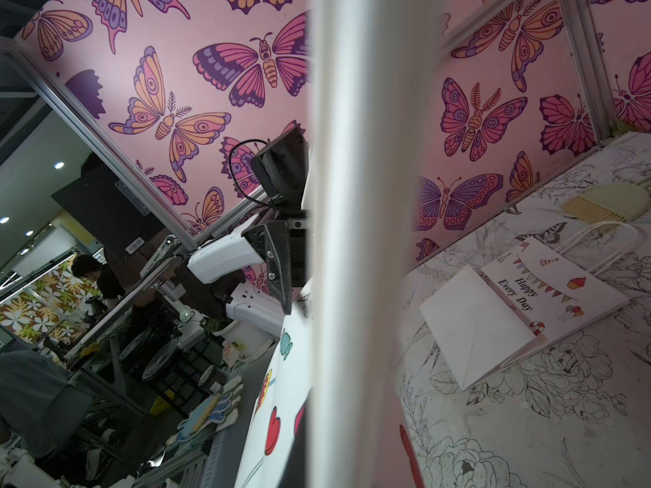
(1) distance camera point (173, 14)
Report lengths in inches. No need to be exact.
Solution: 24 inches, roughly.
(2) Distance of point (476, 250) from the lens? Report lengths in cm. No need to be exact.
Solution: Approximately 68 centimetres.
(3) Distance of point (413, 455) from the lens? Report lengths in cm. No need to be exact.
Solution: Roughly 8 centimetres from the viewpoint.
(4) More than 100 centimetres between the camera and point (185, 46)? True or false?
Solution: False
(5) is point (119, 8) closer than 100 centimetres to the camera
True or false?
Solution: True
